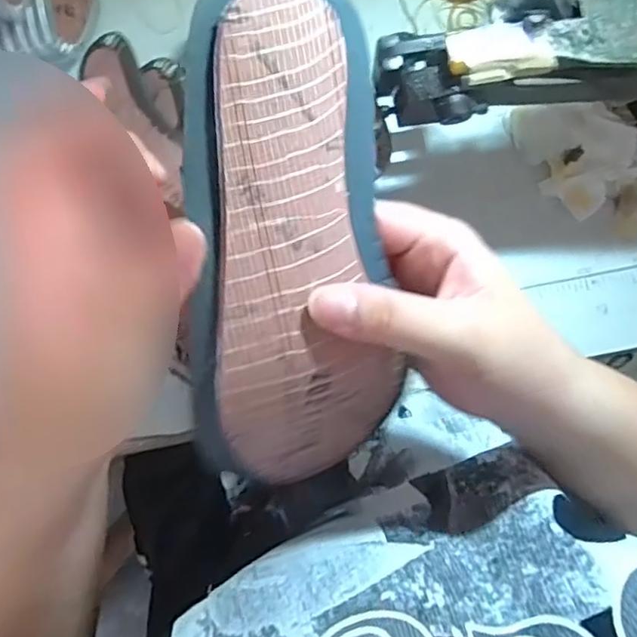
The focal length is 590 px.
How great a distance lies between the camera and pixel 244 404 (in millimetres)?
240

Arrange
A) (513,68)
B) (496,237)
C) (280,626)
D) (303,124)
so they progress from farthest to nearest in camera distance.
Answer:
1. (496,237)
2. (513,68)
3. (280,626)
4. (303,124)

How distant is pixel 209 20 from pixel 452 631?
24.2 cm

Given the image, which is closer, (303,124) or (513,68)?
(303,124)

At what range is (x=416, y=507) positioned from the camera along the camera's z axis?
30.3 cm

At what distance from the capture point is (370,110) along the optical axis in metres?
0.23

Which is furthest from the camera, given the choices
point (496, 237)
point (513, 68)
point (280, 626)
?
point (496, 237)

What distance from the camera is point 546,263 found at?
1.588 feet

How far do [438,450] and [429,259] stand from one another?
0.16 m

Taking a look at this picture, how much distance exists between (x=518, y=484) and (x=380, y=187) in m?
0.28

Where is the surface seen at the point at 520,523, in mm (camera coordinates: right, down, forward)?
(90, 86, 279)

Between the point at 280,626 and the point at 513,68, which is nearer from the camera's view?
the point at 280,626

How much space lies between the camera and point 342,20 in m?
0.21

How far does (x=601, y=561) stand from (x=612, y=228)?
12.13 inches

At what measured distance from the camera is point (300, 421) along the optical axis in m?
0.26

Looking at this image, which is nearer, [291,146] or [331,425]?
[291,146]

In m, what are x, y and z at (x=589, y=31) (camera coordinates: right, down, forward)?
(0.148, -0.156, 0.288)

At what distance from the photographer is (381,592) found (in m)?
0.25

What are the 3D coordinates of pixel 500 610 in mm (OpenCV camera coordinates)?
(74, 113, 262)

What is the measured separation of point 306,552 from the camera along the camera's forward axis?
0.942ft

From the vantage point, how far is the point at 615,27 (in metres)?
0.29

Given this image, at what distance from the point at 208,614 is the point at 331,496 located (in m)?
0.10

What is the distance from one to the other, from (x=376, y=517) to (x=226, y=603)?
0.07 m
